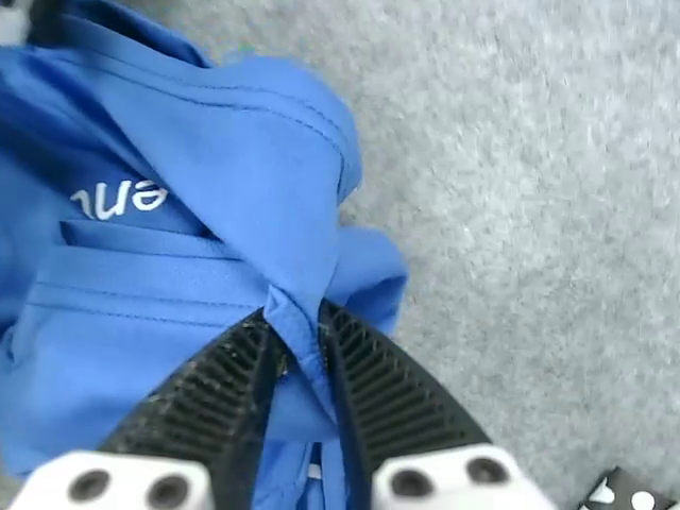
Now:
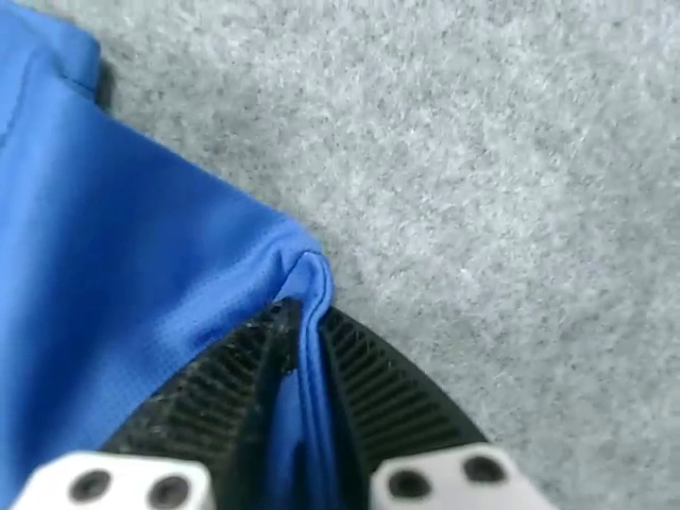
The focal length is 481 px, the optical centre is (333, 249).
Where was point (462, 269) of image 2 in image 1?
[463, 225]
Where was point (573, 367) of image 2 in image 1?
[523, 301]
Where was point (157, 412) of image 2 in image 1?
on the gripper
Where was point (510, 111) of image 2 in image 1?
[508, 128]
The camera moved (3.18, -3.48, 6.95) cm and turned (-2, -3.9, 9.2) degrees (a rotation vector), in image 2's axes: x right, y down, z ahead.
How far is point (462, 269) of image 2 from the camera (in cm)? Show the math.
Same point in image 1: (463, 225)
Lens distortion: small
With the camera's turn undone = (463, 225) rotated by (2, 3.9, -9.2) degrees = (492, 184)
Shift in y = 184 - 269 = -85 px
Pixels from centre = 184 - 249 = -65 px
Depth = (focal length * move down - pixels from centre * move ahead) / shift = (481 * (-3.48) - (-65) * 6.95) / (-85) = (-1673.88 - (-451.75)) / (-85) = -1222.13 / (-85) = 14.4 cm
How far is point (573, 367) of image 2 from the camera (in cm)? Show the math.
Same point in image 1: (523, 301)
Lens distortion: small
With the camera's turn undone = (523, 301) rotated by (2, 3.9, -9.2) degrees = (566, 251)
Shift in y = 251 - 367 = -116 px
Pixels from centre = 251 - 249 = 2 px
Depth = (focal length * move down - pixels from centre * move ahead) / shift = (481 * (-3.48) - 2 * 6.95) / (-116) = (-1673.88 - 13.9) / (-116) = -1687.78 / (-116) = 14.5 cm
